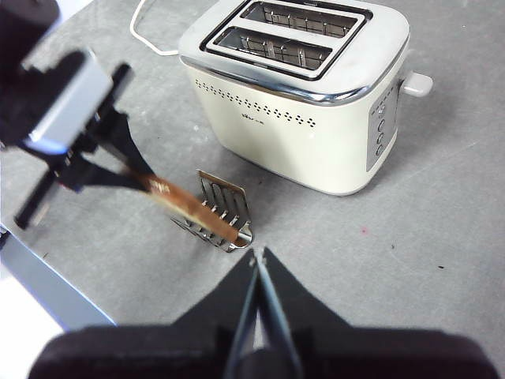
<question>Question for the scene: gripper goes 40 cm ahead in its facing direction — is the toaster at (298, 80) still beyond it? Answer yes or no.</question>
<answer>no</answer>
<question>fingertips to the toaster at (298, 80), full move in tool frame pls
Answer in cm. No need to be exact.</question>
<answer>right: 4 cm; up: 4 cm; forward: 25 cm</answer>
